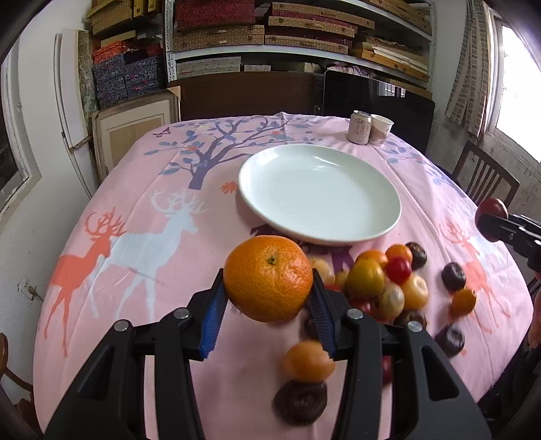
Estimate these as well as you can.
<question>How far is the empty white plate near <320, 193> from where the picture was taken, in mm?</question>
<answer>329 millimeters</answer>
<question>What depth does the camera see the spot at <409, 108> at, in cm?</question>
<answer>107.1 centimeters</answer>
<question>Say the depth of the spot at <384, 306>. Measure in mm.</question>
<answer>163 millimeters</answer>
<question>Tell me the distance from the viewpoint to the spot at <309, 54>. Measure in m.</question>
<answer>0.947 meters</answer>
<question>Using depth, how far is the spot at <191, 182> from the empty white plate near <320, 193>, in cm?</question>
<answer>22.3 centimeters</answer>
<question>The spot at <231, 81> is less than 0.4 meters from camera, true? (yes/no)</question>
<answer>no</answer>
